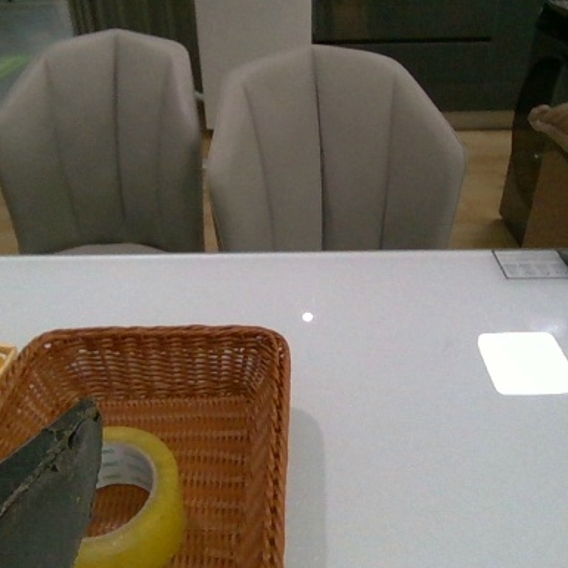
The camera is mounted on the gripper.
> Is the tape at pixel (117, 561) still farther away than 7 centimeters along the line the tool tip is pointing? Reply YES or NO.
YES
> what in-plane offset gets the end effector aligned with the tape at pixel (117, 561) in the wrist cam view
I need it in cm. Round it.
12 centimeters left and 27 centimeters down
